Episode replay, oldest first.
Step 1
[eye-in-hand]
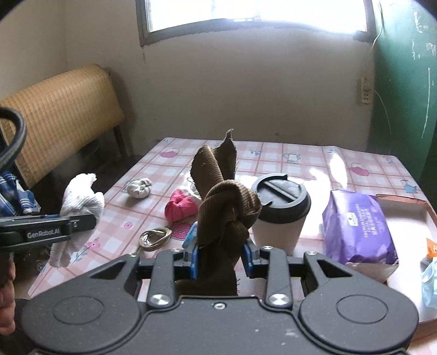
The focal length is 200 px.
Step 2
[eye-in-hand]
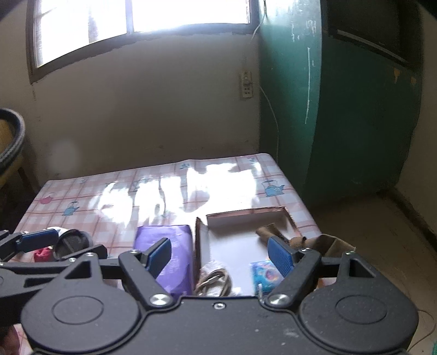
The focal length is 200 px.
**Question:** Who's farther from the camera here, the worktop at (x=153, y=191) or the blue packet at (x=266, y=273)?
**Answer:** The worktop is deeper.

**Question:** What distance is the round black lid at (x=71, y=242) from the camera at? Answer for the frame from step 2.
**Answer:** Somewhere near 9.7 inches.

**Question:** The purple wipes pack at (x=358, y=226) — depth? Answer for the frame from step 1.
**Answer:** Its depth is about 9.2 inches.

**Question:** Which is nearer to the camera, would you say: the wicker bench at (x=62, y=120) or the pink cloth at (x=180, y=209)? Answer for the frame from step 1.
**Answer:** It's the pink cloth.

